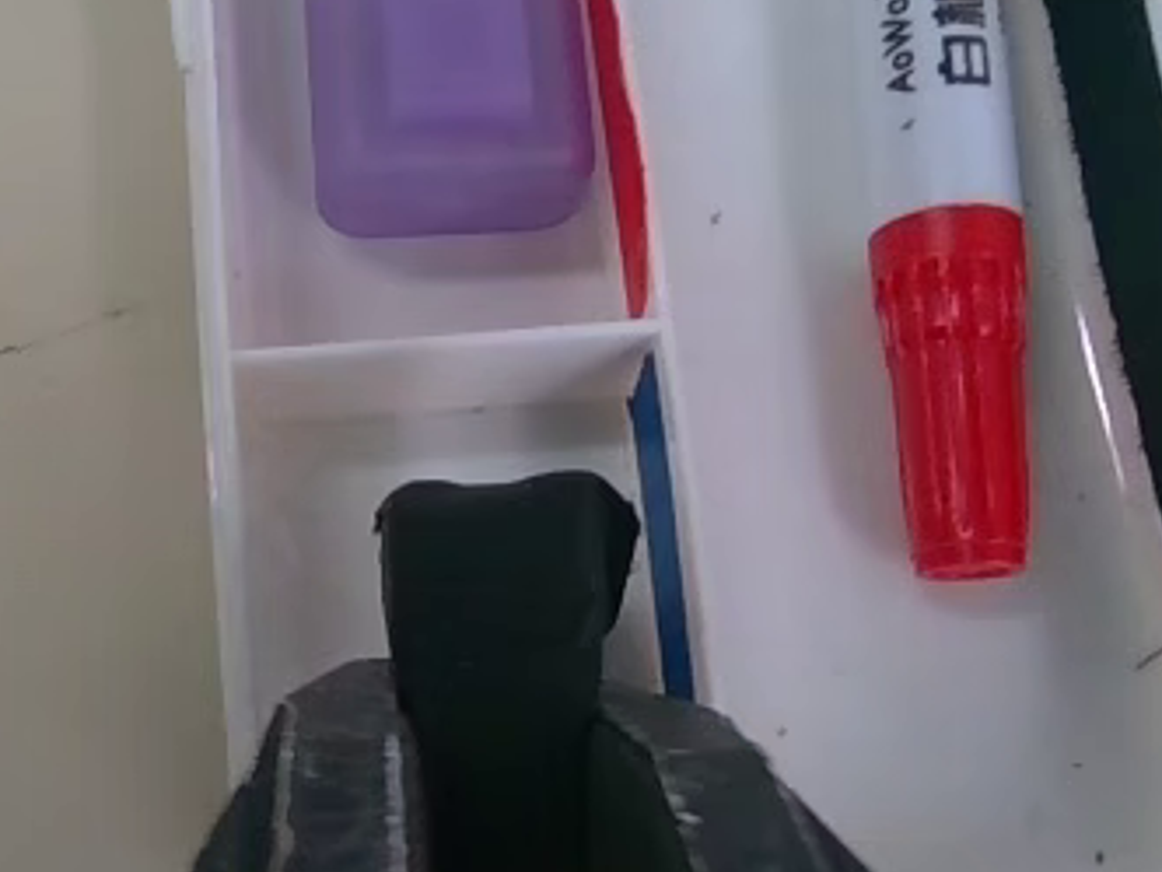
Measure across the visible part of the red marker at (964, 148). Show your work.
Physical size: about 1.2 cm
Opposite edges: (872, 155), (1015, 145)
Apparent size = sqrt((1015 - 872)^2 + (155 - 145)^2) = 143 px
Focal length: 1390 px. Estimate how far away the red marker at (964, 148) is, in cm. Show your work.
Distance = focal length * physical size / apparent size = 1390 * 1.2 / 143 = 11.7 cm
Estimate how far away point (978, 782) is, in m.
0.121
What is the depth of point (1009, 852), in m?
0.120
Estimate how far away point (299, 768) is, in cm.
8.2
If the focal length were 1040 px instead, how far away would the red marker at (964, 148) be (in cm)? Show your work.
Distance = focal length * physical size / apparent size = 1040 * 1.2 / 143 = 8.7 cm
